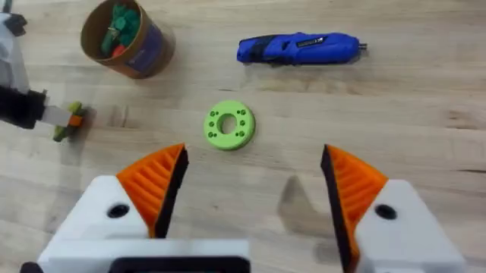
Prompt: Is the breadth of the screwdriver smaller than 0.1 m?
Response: yep

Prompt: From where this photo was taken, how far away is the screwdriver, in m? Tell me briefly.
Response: The screwdriver sits 0.46 m from the camera.

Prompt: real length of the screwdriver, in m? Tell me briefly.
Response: The object referred to as the screwdriver is roughly 0.21 m long.

